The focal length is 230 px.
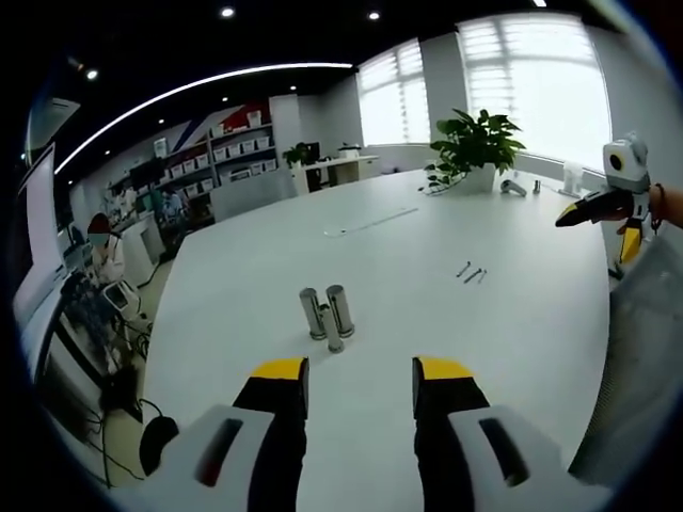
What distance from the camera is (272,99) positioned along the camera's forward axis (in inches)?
159.03

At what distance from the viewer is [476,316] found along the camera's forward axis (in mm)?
260

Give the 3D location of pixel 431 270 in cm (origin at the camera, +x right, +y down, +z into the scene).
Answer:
(12.5, 1.7, 36.6)

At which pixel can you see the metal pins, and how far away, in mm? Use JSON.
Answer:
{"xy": [327, 313], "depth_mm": 227}

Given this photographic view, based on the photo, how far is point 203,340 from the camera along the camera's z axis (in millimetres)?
263

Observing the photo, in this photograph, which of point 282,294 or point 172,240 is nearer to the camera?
point 282,294

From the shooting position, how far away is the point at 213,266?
480mm

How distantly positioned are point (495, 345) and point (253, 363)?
28.8 centimetres

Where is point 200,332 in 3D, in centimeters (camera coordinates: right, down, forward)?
(-24.7, 11.3, 27.9)

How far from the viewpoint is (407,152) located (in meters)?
3.17

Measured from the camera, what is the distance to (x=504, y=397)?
0.15 meters

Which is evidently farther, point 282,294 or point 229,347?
point 282,294

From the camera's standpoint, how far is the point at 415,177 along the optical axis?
46.84 inches

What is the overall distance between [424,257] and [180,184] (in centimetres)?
536.2

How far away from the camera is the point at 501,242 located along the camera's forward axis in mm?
424

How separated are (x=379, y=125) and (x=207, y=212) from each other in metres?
3.87

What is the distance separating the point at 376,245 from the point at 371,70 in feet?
13.98

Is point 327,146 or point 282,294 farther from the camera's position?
point 327,146
